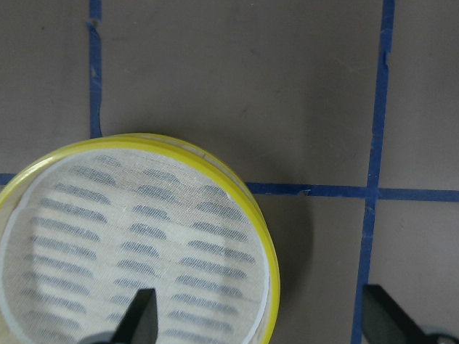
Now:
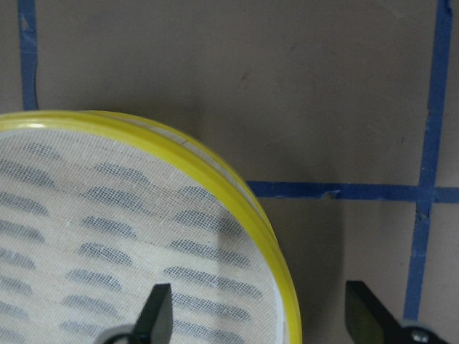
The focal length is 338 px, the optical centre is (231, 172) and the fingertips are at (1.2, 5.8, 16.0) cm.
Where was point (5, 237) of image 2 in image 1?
[80, 219]
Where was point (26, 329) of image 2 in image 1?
[91, 284]
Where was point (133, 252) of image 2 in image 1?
[167, 230]
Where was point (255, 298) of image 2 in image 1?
[250, 263]
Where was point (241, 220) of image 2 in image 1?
[242, 207]
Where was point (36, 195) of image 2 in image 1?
[103, 190]
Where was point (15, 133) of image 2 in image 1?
[93, 149]
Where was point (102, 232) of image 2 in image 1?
[147, 216]
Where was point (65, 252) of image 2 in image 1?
[121, 229]
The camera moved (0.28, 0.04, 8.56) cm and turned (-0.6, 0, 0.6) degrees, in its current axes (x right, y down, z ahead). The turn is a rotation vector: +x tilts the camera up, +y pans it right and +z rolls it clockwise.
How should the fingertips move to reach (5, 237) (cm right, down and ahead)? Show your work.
Same point in image 1: (80, 219)
Lens distortion: small
With the camera's turn undone = (80, 219) rotated by (0.6, 0, -0.6) degrees = (81, 217)
Disparity in x = 81 - 5 = 76 px
Pixels from centre = 81 - 231 = -150 px
Depth = (focal length * move right - pixels from centre * move ahead) / disparity = (338 * 0.28 - (-150) * 8.56) / 76 = (94.64 - (-1284)) / 76 = 1378.64 / 76 = 18.1 cm
Right of the camera = (x - centre x) * depth / focal length = (5 - 231) * 18.1 / 338 = -12.1 cm
Down from the camera = (y - centre y) * depth / focal length = (237 - 172) * 18.1 / 338 = 3.5 cm
Offset = (right, down, depth) - fingertips = (-12.1, 3.5, 18.1) - (1.2, 5.8, 16.0) = (-13.3, -2.3, 2.1) cm
Between the fingers? no
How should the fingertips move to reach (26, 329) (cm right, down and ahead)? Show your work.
Same point in image 1: (91, 284)
Lens distortion: small
With the camera's turn undone = (91, 284) rotated by (0.6, 0, -0.6) degrees = (93, 282)
Disparity in x = 93 - 26 = 67 px
Pixels from centre = 93 - 231 = -138 px
Depth = (focal length * move right - pixels from centre * move ahead) / disparity = (338 * 0.28 - (-138) * 8.56) / 67 = (94.64 - (-1181.28)) / 67 = 1275.92 / 67 = 19.0 cm
Right of the camera = (x - centre x) * depth / focal length = (26 - 231) * 19.0 / 338 = -11.5 cm
Down from the camera = (y - centre y) * depth / focal length = (329 - 172) * 19.0 / 338 = 8.8 cm
Offset = (right, down, depth) - fingertips = (-11.5, 8.8, 19.0) - (1.2, 5.8, 16.0) = (-12.7, 3.0, 3.0) cm
Between the fingers? no
